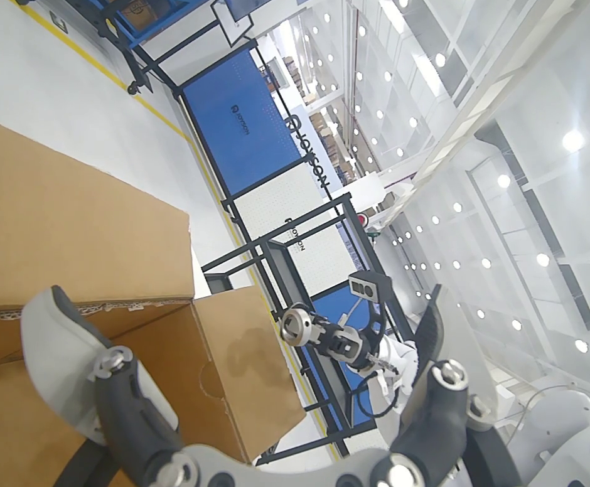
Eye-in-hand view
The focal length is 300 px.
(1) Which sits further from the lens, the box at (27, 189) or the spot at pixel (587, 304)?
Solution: Of the spot at pixel (587, 304) and the box at (27, 189), the more remote from the camera is the spot at pixel (587, 304).
